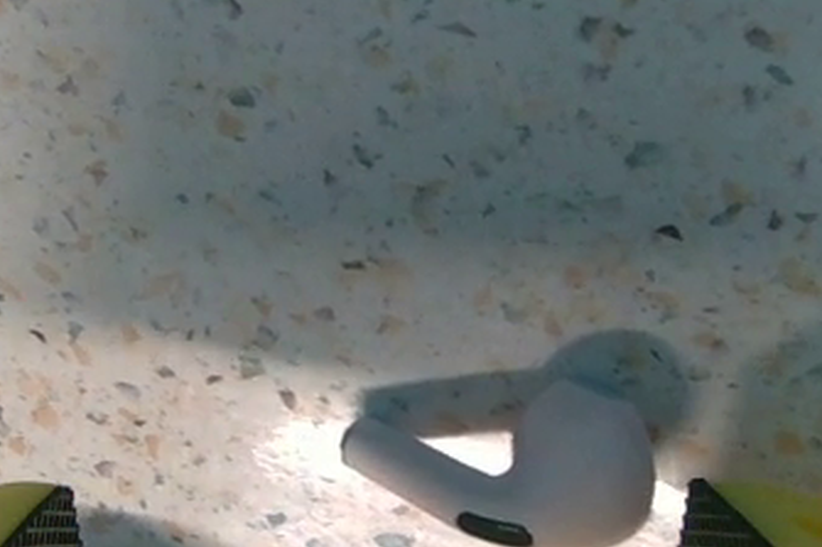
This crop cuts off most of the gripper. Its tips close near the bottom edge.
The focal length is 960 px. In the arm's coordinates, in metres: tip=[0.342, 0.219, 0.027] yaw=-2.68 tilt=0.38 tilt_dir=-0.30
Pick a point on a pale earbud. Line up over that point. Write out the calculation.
Pale earbud: at (528, 462)
Spot straight below the gripper: (411, 467)
Error right in the image ≈ 0.013 m
Error up in the image ≈ 0.004 m
Image right, in the arm's axes = (cos(yaw), sin(yaw)) = (cos(-2.68), sin(-2.68)) = (-0.895, -0.445)
Image up, in the arm's axes = (-sin(yaw), cos(yaw)) = (0.445, -0.895)
Move = error right × image right + error up × image up = 0.013 × (-0.895, -0.445) + 0.004 × (0.445, -0.895) = (-0.010, -0.009) m
Goal = tip + move = (0.342, 0.219) + (-0.010, -0.009) = (0.332, 0.210) m
Distance to move = √((-0.010)² + (-0.009)²) = 0.013 m
Lined up to begin with (within 0.02 m)? 0.013 < 0.02, so yes
